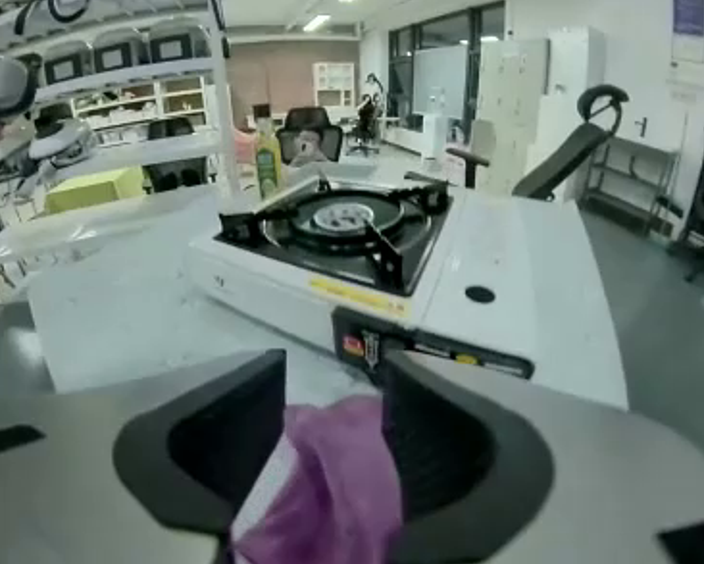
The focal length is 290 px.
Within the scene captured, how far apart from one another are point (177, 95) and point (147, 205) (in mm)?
4958

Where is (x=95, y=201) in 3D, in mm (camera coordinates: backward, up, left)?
(-1676, 509, 1938)

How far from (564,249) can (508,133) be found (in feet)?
10.192

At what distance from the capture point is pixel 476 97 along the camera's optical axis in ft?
11.771

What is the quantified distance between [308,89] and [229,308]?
5904 millimetres

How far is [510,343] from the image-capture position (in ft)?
0.567

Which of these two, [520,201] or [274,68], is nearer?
[520,201]

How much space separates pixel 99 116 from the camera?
415.5cm

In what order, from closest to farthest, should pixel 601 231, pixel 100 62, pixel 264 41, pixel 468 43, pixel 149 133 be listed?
pixel 100 62 → pixel 149 133 → pixel 601 231 → pixel 468 43 → pixel 264 41

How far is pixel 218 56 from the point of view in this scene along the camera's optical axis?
97.2cm

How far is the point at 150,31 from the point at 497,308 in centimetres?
181.4

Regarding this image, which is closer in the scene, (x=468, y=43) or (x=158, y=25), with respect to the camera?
(x=158, y=25)

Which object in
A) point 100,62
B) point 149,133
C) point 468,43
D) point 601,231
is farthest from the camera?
point 468,43

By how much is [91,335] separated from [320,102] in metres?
5.751

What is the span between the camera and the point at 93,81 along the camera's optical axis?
82.1 cm

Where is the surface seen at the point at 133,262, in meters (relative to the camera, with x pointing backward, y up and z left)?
(-0.391, 0.015, 0.341)

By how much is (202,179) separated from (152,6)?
1.284m

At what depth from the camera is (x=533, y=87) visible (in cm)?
220.8

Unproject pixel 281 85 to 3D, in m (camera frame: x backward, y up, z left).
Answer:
(-4.696, 3.775, 1.369)

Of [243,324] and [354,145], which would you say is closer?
[243,324]

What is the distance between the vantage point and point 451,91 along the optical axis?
3.953m

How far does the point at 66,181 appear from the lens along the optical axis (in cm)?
169.4

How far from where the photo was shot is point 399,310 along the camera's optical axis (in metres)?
0.204
